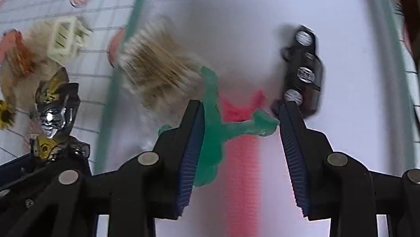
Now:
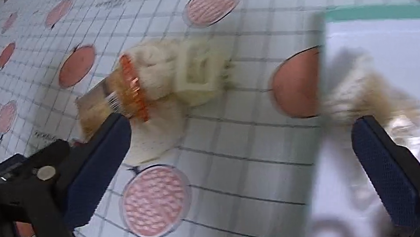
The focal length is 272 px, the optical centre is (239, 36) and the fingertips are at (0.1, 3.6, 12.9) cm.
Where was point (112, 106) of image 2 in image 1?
[10, 70]
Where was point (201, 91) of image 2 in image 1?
[61, 54]
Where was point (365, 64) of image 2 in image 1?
[157, 26]
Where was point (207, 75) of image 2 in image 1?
[66, 42]
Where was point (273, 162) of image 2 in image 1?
[99, 104]
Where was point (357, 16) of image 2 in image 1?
out of view
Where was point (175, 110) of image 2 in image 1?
[50, 69]
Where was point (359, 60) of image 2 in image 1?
[153, 23]
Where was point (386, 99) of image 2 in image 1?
[160, 54]
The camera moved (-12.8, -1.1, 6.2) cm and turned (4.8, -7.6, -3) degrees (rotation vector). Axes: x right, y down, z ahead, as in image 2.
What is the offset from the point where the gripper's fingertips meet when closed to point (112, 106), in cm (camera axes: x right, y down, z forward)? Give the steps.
Same point in image 1: (10, 70)
Lens distortion: too large to triangulate
Depth by eye ≈ 18.3 cm
Right of the camera ≈ -9.5 cm
Down from the camera ≈ 5.2 cm
From the fingertips = (right, down, depth) - fingertips = (-9.5, 5.2, 18.3) - (0.1, 3.6, 12.9) = (-9.6, 1.6, 5.4) cm
Would the fingertips close on that exact spot? no
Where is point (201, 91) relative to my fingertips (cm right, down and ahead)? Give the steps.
Same point in image 1: (61, 54)
Lens distortion: too large to triangulate
Depth by eye ≈ 20.4 cm
Right of the camera = (x - centre x) × depth / focal length = (201 - 239) × 20.4 / 272 = -2.8 cm
Down from the camera = (y - centre y) × depth / focal length = (91 - 36) × 20.4 / 272 = 4.1 cm
From the fingertips = (right, down, depth) - fingertips = (-2.8, 4.1, 20.4) - (0.1, 3.6, 12.9) = (-2.9, 0.5, 7.5) cm
Would the fingertips close on that exact spot? no
